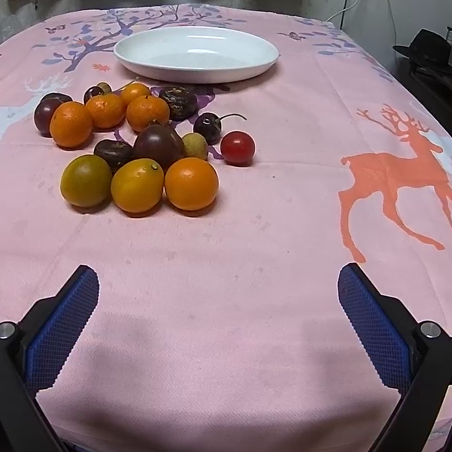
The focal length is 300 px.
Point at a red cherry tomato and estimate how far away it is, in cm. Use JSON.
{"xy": [237, 148], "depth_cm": 24.8}
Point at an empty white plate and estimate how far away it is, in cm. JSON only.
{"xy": [196, 53], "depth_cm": 48.1}
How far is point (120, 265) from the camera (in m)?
0.17
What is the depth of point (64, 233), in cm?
18.8
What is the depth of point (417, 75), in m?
1.05
